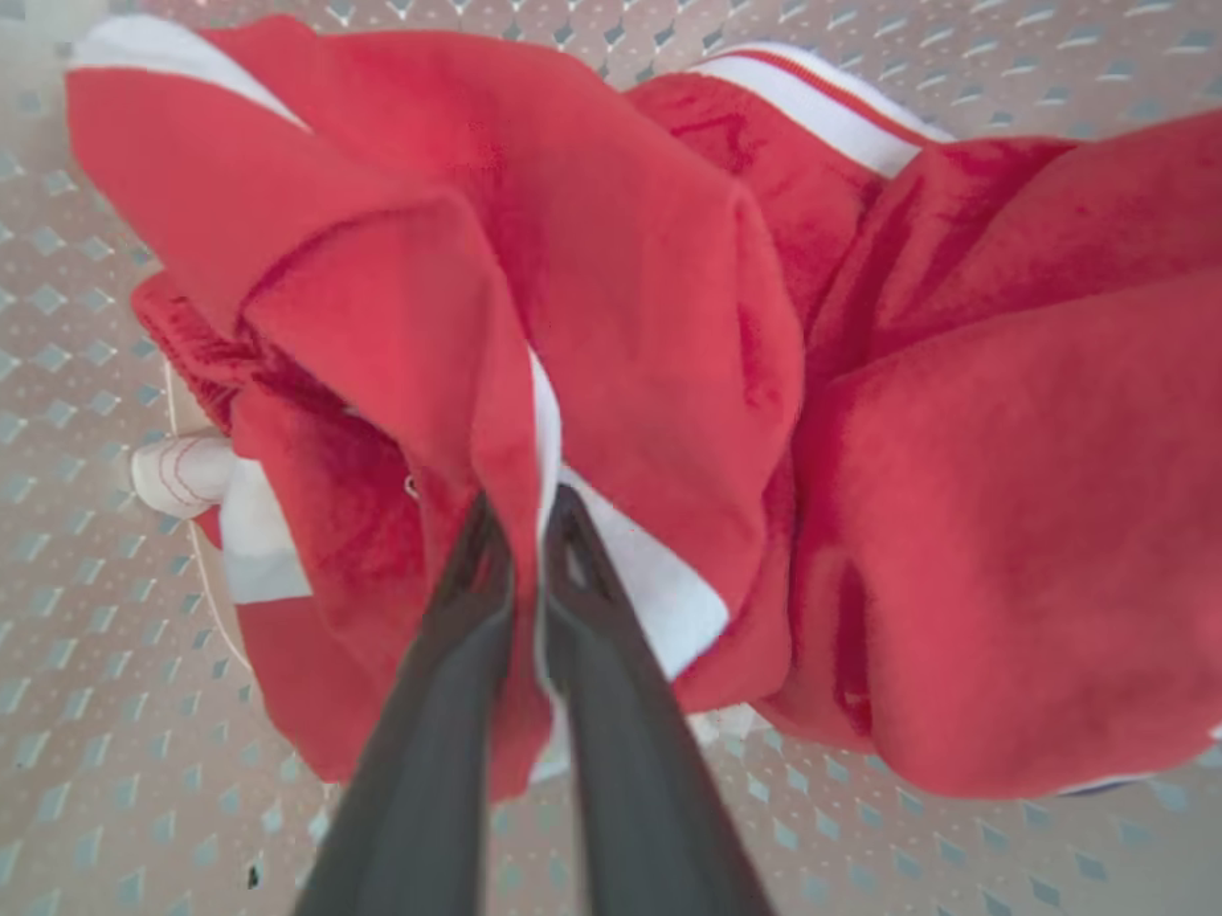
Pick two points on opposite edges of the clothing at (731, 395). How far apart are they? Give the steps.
True size ≈ 14.6 cm
Endpoints: (729, 703), (735, 50)
Size in the image = √((735 - 729)² + (703 - 50)²) = 653 px
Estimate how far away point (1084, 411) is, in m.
0.091
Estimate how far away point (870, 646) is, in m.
0.117
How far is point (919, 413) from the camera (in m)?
0.105
